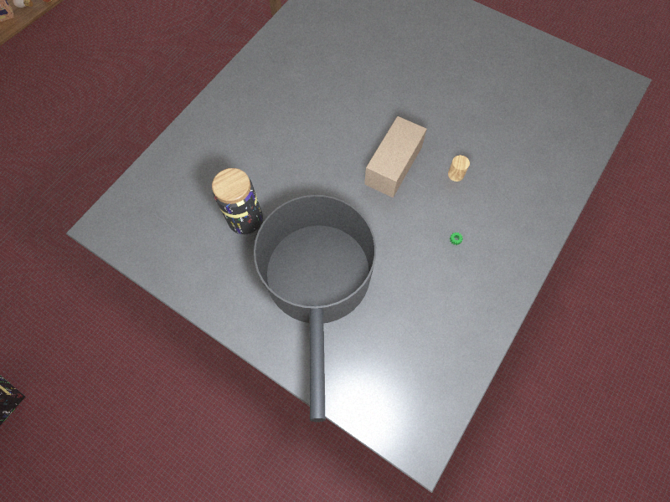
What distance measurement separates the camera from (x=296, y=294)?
2.860 ft

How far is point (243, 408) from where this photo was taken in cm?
151.3

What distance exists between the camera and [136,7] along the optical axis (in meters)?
2.165

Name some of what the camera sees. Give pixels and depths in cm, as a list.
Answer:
- cylinder [458,168]: 92.1 cm
- pot [316,269]: 88.9 cm

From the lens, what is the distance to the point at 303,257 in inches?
35.37

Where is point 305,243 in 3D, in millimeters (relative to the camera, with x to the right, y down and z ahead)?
(-56, -13, 909)

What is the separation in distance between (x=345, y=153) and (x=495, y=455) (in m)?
1.049

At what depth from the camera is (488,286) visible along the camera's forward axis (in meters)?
0.877

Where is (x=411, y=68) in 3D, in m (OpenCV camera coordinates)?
(0.170, -0.407, 1.069)

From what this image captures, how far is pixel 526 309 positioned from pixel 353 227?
1.125ft

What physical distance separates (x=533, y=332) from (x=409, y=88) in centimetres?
96.4

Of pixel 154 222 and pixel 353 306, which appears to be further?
pixel 154 222

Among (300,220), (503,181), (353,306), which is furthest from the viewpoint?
(503,181)

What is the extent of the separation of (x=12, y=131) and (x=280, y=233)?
5.367 ft

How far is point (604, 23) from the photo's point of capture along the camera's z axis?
2094 millimetres

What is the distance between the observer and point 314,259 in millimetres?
896

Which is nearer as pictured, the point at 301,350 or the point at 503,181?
the point at 301,350

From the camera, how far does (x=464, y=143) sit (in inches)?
39.10
